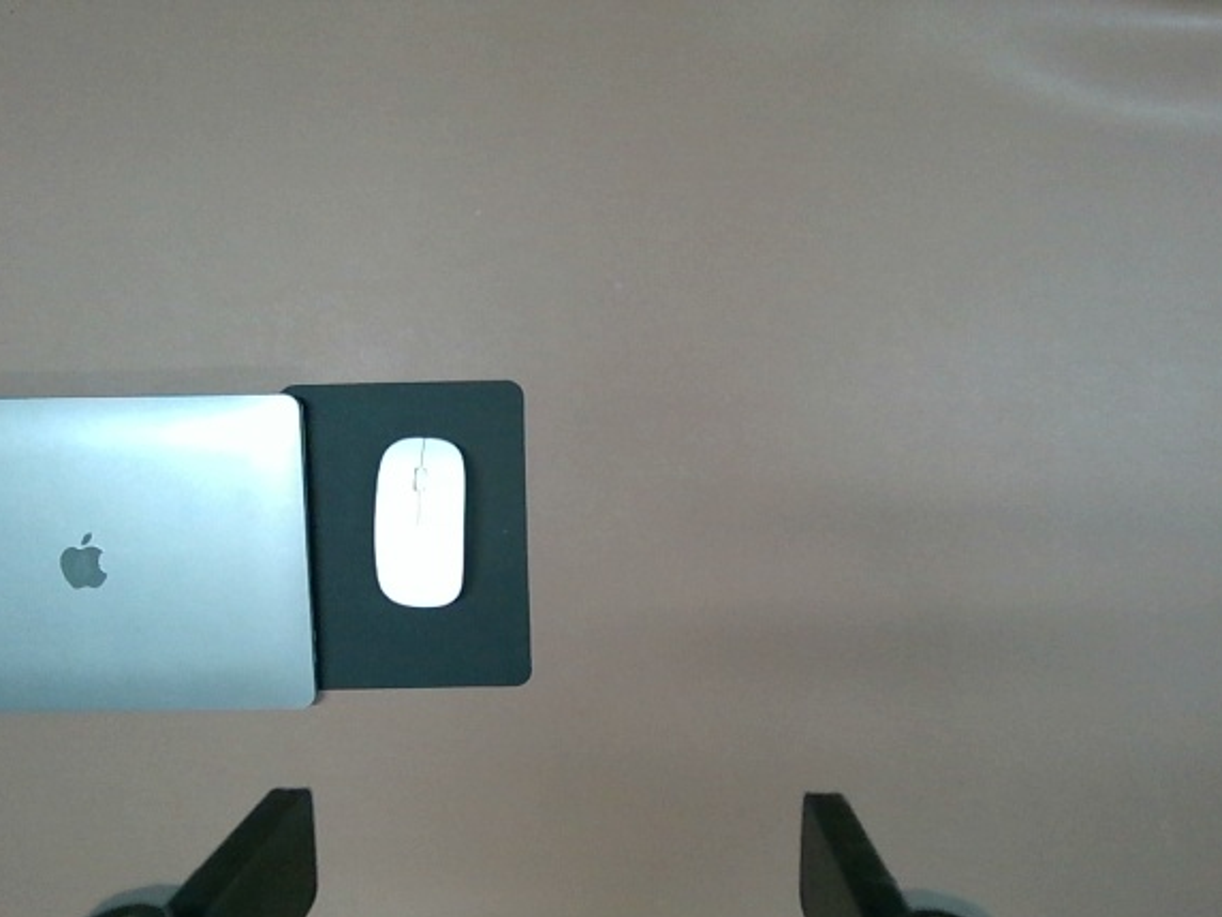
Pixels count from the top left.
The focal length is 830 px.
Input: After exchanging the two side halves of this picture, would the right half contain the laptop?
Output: yes
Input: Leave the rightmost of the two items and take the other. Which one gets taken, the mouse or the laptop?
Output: the laptop
